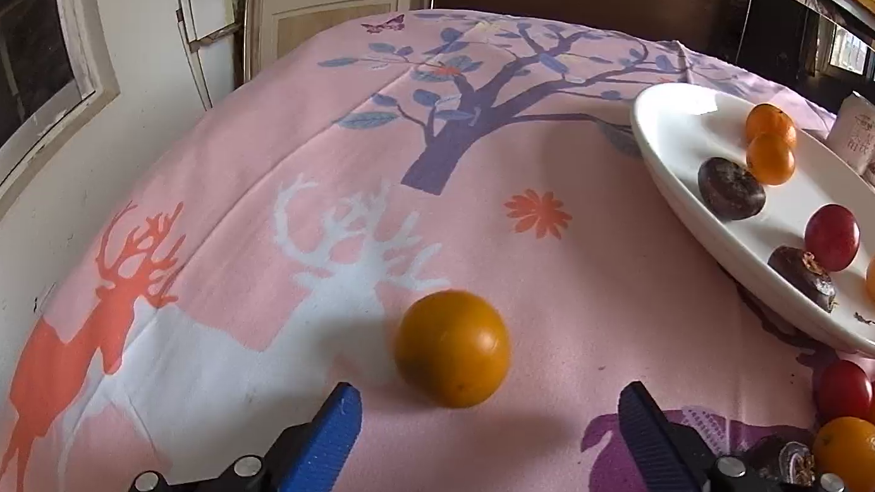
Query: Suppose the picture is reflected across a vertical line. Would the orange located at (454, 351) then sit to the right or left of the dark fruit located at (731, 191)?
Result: right
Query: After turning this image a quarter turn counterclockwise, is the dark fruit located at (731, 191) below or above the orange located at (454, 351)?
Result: above
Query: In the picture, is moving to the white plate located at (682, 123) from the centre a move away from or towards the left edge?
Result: away from
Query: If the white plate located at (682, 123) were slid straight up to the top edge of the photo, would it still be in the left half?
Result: no
